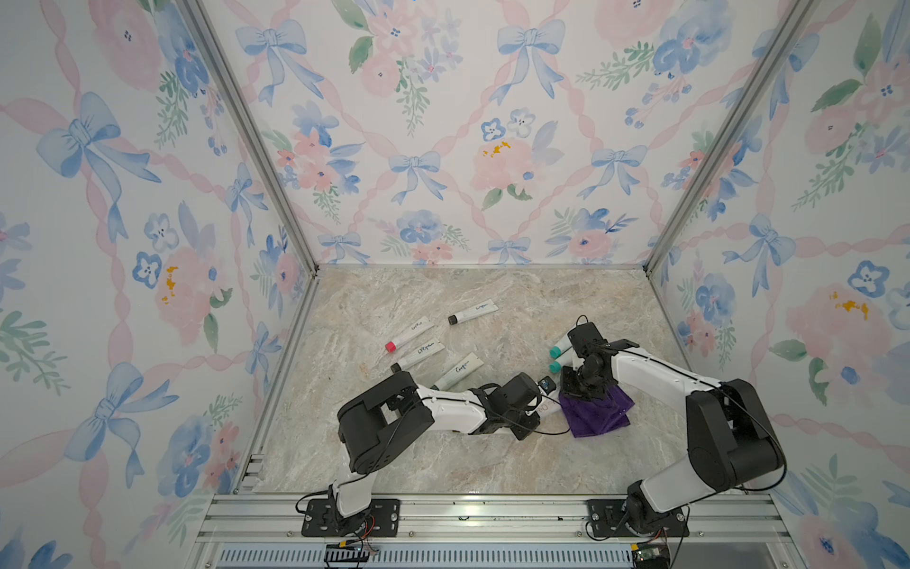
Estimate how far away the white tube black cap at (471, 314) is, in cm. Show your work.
Edge pixels: (447, 323), (495, 305)
Actual size ≈ 16.5 cm
Apparent size = √((495 - 447)² + (323 - 305)²) = 51 px
Focal length ≈ 350 px
Distance from the camera = focal length × actual size / apparent size = 350 × 16.5 / 51 = 113.2 cm
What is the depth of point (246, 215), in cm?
90.3
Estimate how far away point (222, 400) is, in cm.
80.2
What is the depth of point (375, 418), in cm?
50.9
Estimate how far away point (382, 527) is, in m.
0.74
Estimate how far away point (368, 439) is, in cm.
48.5
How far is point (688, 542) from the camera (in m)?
0.73
